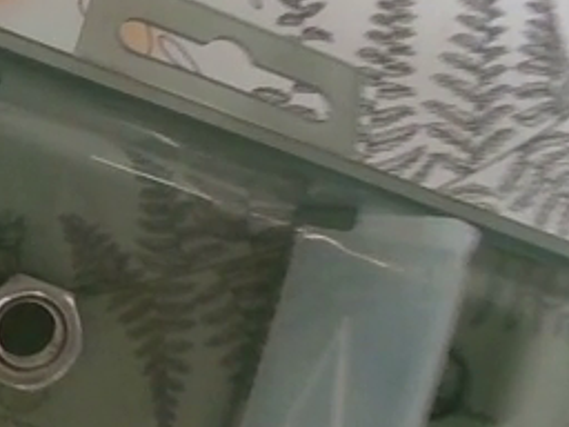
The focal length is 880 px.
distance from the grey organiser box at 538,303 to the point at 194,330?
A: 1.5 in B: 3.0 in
B
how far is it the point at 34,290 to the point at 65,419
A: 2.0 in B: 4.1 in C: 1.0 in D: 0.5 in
C
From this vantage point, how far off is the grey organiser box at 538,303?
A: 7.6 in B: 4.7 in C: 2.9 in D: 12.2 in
A
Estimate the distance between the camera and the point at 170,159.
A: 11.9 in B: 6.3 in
B
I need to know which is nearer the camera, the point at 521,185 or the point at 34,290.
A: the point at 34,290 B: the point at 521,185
A
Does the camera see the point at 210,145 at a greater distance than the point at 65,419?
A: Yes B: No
B
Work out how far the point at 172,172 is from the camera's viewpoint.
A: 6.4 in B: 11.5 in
A
